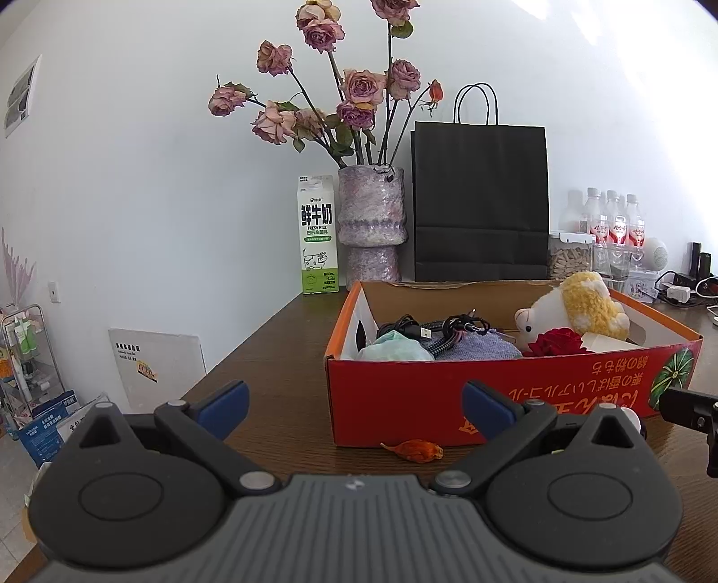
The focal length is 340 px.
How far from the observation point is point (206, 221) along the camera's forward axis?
76.4 centimetres

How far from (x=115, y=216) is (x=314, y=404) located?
3.072ft

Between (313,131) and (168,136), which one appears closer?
(313,131)

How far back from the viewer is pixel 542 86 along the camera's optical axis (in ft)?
1.812

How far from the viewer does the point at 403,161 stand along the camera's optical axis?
0.642 metres

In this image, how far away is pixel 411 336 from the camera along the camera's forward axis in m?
0.316

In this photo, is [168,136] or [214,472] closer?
[214,472]

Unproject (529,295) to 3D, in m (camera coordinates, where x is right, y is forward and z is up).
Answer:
(0.228, 0.400, 0.006)

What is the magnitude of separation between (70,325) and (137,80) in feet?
3.126

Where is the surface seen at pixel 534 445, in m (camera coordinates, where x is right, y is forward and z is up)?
(0.046, 0.073, -0.038)

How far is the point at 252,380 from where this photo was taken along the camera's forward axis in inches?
12.85

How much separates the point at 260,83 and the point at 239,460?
0.824 metres

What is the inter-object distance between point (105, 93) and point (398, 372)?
1205 mm

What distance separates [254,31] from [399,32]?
0.475 meters

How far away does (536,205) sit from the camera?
0.531m

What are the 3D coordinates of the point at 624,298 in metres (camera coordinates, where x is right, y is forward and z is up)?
(0.319, 0.305, 0.001)

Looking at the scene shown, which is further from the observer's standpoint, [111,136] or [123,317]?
[123,317]

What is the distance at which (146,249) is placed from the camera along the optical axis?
81.5 centimetres

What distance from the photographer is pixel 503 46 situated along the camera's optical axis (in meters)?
0.539

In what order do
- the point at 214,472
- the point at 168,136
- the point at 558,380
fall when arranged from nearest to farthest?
the point at 214,472 → the point at 558,380 → the point at 168,136

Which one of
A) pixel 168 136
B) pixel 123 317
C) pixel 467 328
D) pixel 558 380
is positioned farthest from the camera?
pixel 123 317

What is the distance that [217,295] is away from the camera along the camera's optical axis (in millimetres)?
813

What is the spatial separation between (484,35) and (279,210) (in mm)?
639
